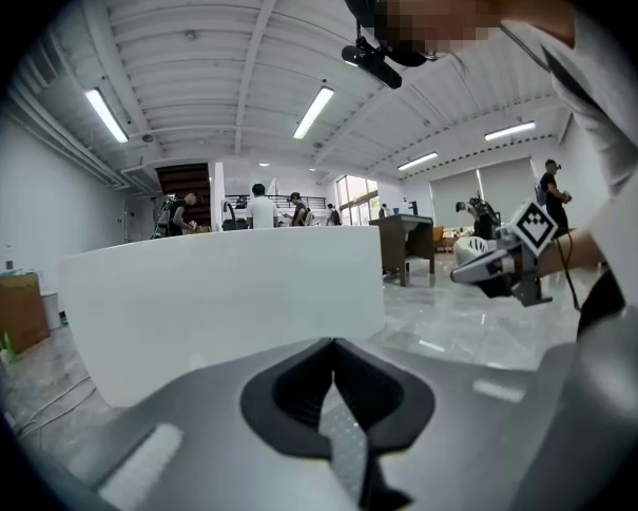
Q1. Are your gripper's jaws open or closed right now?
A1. The tips of my black jaws look closed, or very nearly so.

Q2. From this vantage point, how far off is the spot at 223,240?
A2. Around 44.7 centimeters

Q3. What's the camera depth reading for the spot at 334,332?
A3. Around 62.2 centimeters

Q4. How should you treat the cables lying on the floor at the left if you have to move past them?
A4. Go around them without snagging or pulling.

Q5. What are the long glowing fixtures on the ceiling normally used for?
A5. They are normally used to light up the room.

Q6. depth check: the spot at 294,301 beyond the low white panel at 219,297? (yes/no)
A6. Yes

